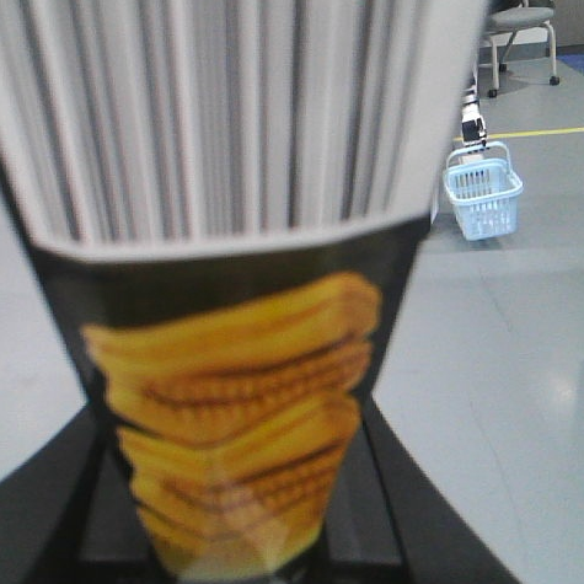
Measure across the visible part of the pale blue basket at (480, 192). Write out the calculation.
True span ≈ 24.0 cm
Edges: (451, 202), (519, 179)
Span in the image = √((519 - 451)² + (202 - 179)²) = 72 px
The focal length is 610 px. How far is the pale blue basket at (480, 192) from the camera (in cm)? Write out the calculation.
Distance from the camera = focal length · true span / span in the image = 610 · 24.0 / 72 = 203.3 cm
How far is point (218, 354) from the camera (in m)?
0.065
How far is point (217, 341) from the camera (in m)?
0.064
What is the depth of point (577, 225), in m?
2.217
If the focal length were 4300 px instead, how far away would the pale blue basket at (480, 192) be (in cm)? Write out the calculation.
Distance from the camera = focal length · true span / span in the image = 4300 · 24.0 / 72 = 1433.3 cm
